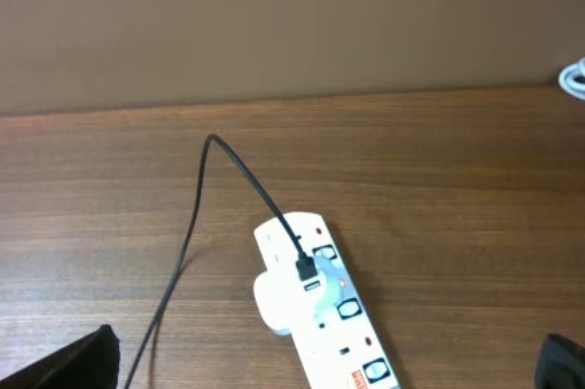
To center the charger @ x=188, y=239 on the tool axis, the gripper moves 14 centimetres to the left and 15 centimetres down.
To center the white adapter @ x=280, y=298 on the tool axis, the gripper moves 4 centimetres to the left and 14 centimetres down.
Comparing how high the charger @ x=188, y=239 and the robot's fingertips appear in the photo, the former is higher.
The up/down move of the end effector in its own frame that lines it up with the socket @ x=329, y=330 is 18 centimetres down.
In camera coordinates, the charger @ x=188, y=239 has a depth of 43 centimetres.
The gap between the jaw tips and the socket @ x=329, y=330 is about 27 centimetres.
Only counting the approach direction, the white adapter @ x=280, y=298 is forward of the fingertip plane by 20 centimetres.
